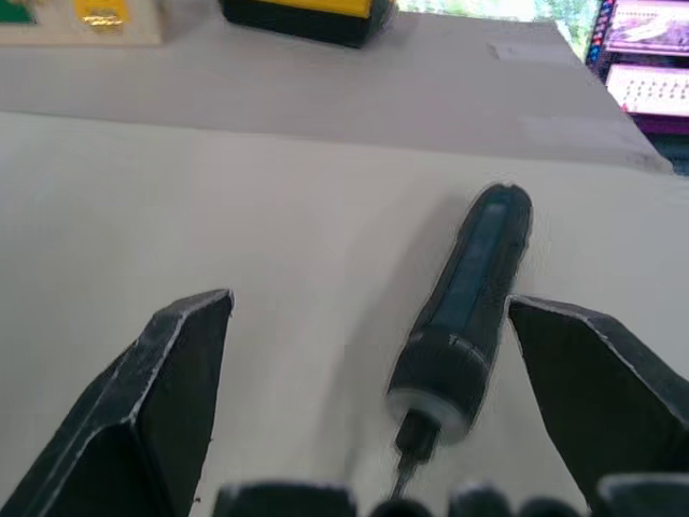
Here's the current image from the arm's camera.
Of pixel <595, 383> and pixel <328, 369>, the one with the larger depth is pixel <328, 369>.
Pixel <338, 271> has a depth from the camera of 23.5 centimetres.
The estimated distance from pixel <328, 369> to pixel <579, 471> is 12.7 centimetres.
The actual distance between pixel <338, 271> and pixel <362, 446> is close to 9.5 centimetres.
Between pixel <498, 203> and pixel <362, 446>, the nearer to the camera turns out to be pixel <362, 446>.
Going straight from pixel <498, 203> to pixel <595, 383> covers 17.8 centimetres.
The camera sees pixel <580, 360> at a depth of 7.5 centimetres.
